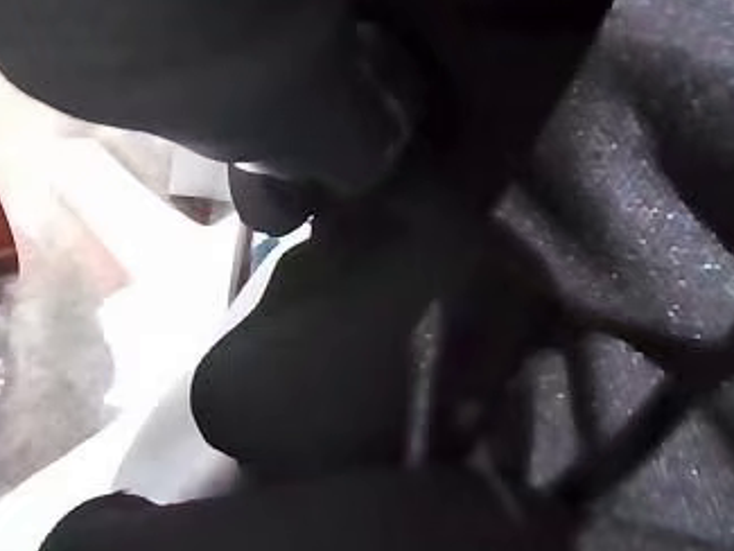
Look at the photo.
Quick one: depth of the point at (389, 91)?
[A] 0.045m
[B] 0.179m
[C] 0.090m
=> [C]
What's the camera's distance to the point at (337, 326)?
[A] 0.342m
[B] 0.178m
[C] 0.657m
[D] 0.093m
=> [D]
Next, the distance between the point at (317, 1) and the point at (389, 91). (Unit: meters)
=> 0.024m
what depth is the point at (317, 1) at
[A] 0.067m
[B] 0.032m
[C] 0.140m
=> [A]
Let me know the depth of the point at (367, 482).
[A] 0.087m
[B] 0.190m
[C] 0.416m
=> [A]
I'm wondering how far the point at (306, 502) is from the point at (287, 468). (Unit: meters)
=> 0.007m
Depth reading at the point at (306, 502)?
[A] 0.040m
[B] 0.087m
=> [B]
